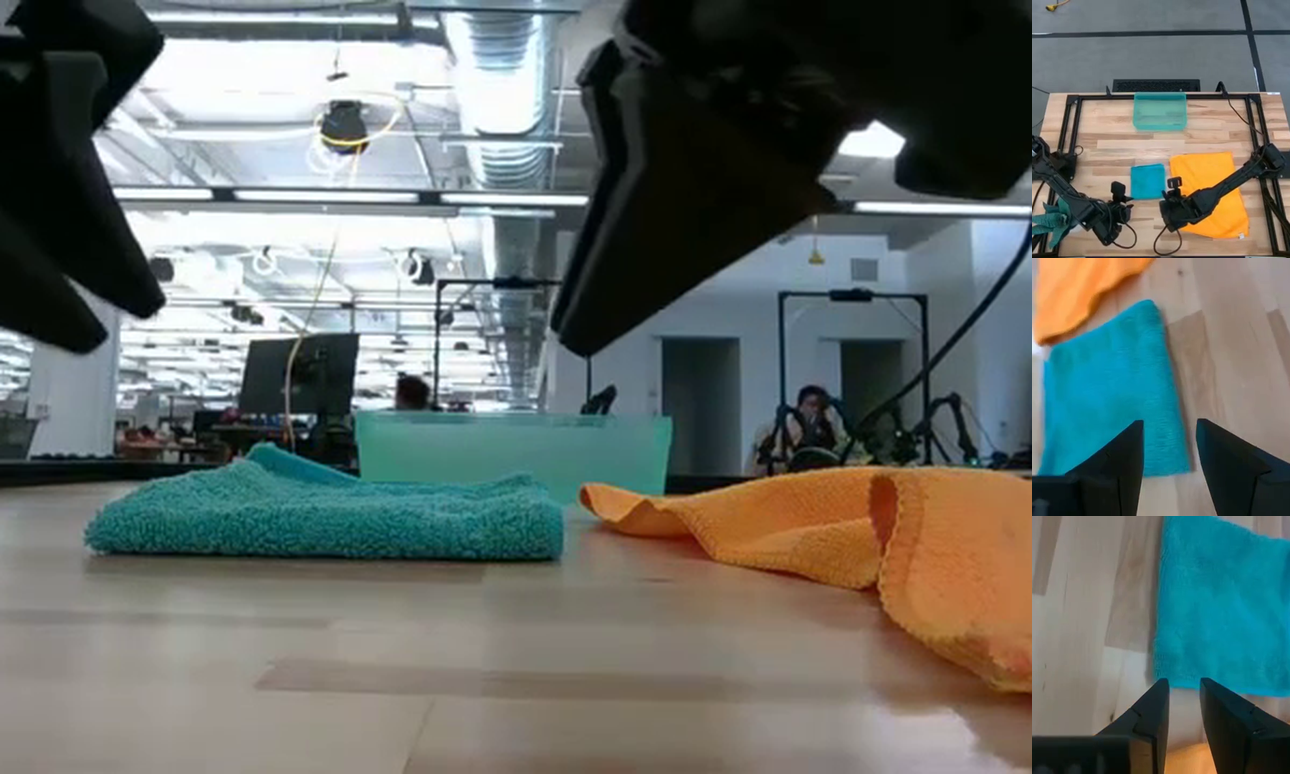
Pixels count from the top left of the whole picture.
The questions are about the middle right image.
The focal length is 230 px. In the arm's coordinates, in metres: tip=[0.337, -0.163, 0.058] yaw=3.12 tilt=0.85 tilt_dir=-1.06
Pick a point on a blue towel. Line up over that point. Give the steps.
Blue towel: at (1109, 380)
Spot straight below the gripper: (1210, 444)
Offset right in the picture ≈ -0.085 m
Offset up in the picture ≈ 0.062 m
Picture right, in the arm's axes = (cos(yaw), sin(yaw)) = (cos(3.12), sin(3.12)) = (-1.000, 0.022)
Picture up, in the arm's axes = (-sin(yaw), cos(yaw)) = (-0.022, -1.000)
Move = offset right * picture right + offset up * picture up = -0.085 * (-1.000, 0.022) + 0.062 * (-0.022, -1.000) = (0.084, -0.064) m
Goal = tip + move = (0.337, -0.163) + (0.084, -0.064) = (0.421, -0.227) m
Length of the move = sqrt(0.084^2 + (-0.064)^2) = 0.106 m
Already lined up (within 0.02 m)? 0.106 >= 0.02, so no
